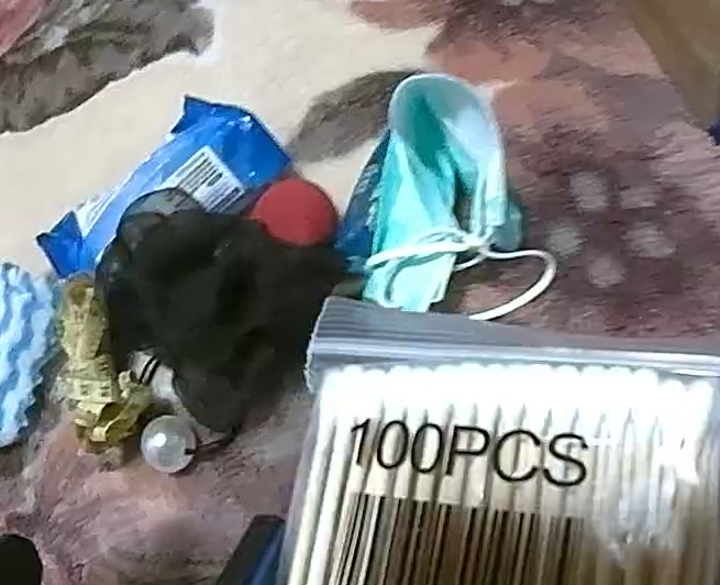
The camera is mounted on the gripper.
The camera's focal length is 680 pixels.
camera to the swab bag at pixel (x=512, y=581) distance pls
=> 8.6 cm.
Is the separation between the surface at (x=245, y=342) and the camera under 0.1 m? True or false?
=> False.
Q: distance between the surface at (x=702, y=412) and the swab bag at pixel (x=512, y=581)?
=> 3.7 cm.
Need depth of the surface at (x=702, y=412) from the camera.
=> 8.9 cm.
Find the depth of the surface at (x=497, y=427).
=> 9.7 cm.
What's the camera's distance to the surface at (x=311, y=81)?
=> 35.7 cm.
